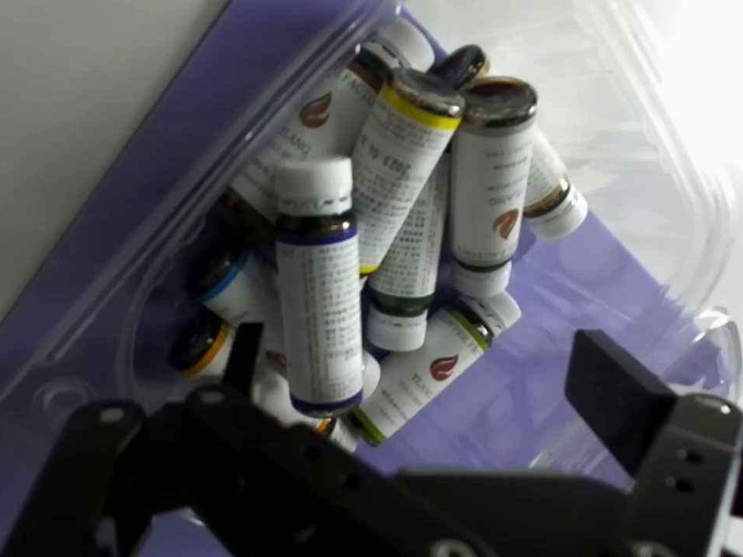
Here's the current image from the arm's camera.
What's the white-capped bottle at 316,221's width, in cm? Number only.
2.2

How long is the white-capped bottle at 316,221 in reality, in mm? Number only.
76

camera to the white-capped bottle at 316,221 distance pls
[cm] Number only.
15.1

